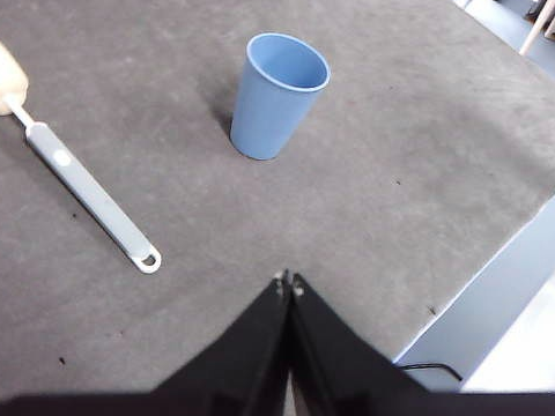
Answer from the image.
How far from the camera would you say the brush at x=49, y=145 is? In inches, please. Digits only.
17.5

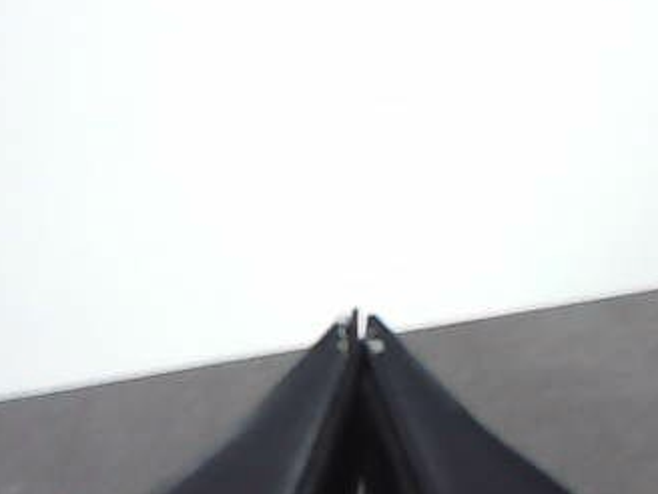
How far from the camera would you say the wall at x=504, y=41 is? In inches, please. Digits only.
30.2

